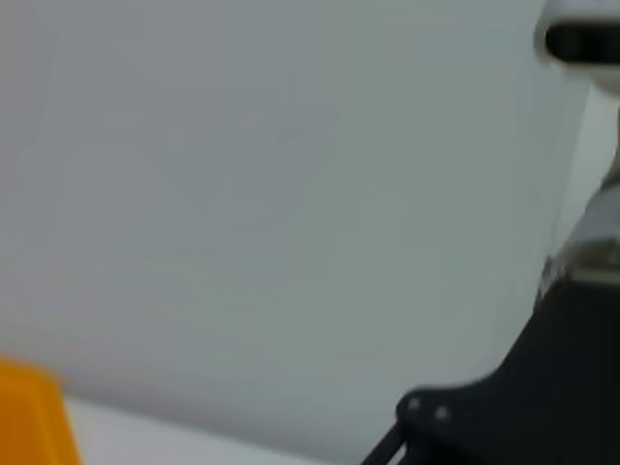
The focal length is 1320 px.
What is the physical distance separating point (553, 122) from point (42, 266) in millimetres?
345

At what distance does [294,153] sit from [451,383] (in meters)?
0.177

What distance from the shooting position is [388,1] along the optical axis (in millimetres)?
810

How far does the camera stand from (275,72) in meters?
0.832

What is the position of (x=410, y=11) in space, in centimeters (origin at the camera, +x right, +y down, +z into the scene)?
(6.1, -13.6, 80.9)

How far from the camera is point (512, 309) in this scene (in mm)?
822

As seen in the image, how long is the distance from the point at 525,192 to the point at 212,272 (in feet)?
0.682

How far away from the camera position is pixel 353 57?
821 mm

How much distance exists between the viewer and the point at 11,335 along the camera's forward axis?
0.889 metres

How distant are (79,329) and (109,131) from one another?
13.3 cm

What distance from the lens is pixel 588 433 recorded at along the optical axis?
42.0 centimetres

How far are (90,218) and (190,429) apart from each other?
0.153 m

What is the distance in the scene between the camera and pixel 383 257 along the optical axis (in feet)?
2.738

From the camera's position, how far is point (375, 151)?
0.826 m

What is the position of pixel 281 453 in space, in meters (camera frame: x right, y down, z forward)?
(-0.018, 0.143, 0.861)

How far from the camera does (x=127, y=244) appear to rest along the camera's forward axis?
86.7 cm

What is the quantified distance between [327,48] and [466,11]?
0.293 ft

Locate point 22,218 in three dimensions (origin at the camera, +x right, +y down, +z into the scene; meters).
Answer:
(-0.188, -0.009, 0.879)
